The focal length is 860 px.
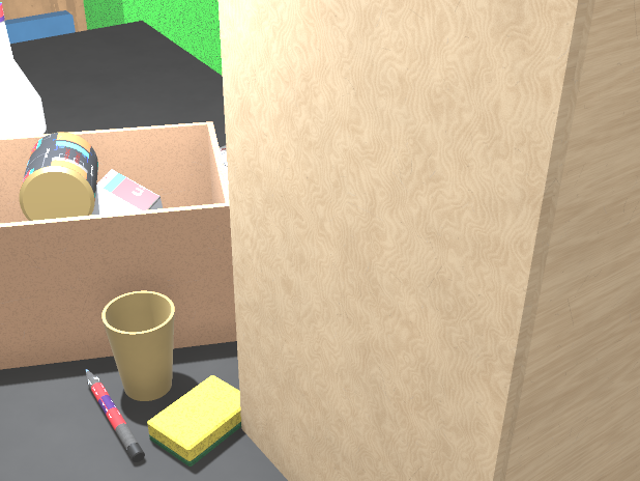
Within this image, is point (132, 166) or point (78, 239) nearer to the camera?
point (78, 239)

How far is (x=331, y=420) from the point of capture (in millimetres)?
666

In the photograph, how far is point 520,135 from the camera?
1.348 ft

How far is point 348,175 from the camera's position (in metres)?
0.542

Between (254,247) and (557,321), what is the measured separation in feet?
0.935

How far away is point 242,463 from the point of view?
2.598ft

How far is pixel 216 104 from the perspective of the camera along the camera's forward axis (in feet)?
4.864

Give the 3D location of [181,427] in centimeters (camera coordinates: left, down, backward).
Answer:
(12.8, 17.3, -79.7)

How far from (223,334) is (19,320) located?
21.0 centimetres

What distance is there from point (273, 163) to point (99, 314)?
360mm

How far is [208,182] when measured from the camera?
1.052 metres

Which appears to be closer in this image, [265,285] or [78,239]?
[265,285]

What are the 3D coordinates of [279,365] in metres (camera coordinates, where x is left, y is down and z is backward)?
(0.034, 0.104, -0.714)

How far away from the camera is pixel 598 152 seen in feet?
1.363

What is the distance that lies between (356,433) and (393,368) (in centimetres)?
9.4

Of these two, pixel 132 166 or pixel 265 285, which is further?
pixel 132 166

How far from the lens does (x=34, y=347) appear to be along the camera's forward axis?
89.4cm
